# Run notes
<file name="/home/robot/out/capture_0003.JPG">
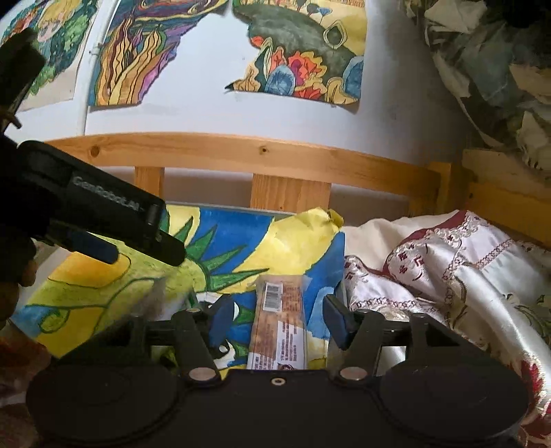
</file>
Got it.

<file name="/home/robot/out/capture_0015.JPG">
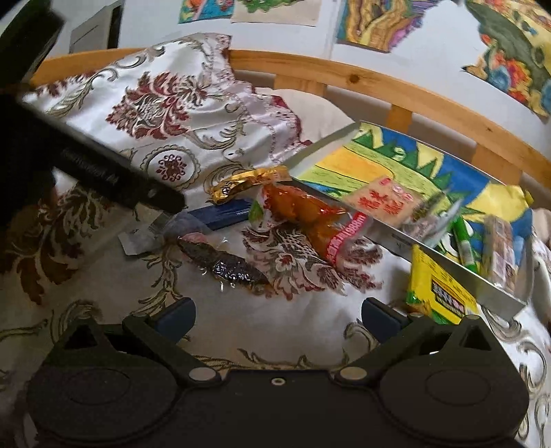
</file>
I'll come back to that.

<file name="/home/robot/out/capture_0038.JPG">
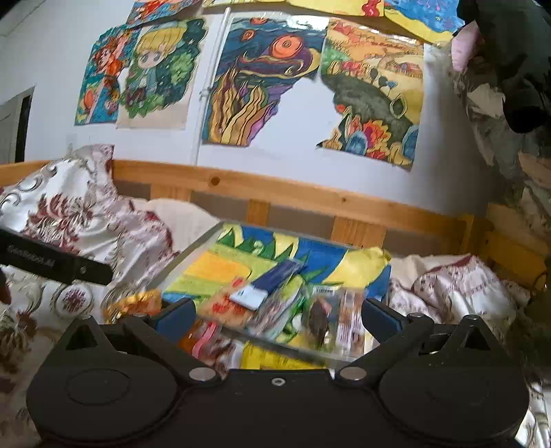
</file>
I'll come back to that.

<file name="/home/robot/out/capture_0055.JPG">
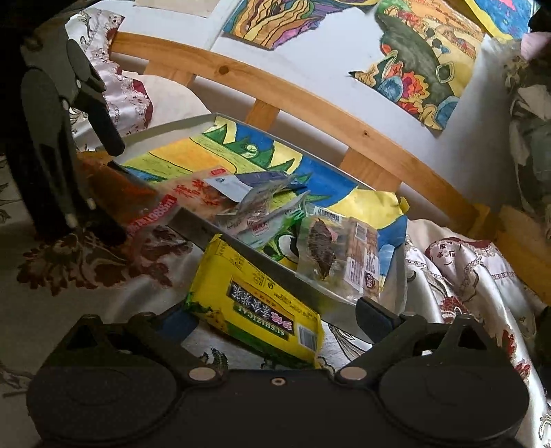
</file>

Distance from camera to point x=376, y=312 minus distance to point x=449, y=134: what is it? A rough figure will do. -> Approximately -335 mm.
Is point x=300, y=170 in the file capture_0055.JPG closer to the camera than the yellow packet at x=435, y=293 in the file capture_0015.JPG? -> Nope.
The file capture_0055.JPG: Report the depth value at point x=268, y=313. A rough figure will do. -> Approximately 149 mm.
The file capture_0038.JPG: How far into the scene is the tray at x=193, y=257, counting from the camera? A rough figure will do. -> Approximately 472 mm.
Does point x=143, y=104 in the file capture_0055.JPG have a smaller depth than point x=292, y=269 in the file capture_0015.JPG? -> Nope.
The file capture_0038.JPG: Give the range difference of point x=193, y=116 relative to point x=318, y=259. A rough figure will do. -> Approximately 96 mm.
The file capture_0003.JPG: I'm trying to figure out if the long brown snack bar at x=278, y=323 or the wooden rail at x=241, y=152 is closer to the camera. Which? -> The long brown snack bar.
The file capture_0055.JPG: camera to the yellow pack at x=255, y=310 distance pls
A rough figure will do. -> Approximately 143 mm.
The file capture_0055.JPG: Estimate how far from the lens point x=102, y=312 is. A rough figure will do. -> Approximately 118 mm.
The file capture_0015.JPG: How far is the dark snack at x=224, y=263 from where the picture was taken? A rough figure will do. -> Approximately 212 mm.
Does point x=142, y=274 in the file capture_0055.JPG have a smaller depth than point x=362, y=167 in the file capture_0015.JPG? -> Yep.
